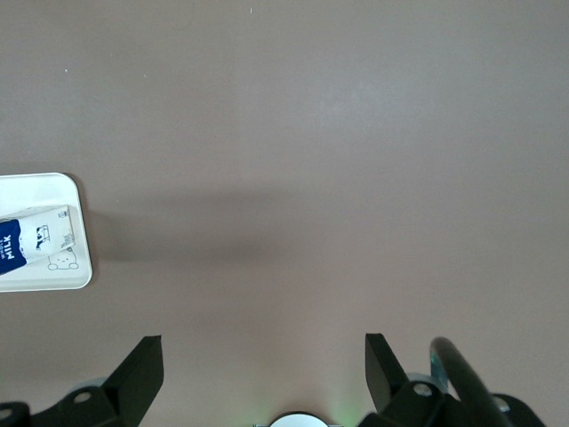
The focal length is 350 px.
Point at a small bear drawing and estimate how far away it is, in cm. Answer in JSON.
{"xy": [64, 260], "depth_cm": 64.1}
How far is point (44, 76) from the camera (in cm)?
58.0
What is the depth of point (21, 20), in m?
0.563
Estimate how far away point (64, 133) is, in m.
0.600
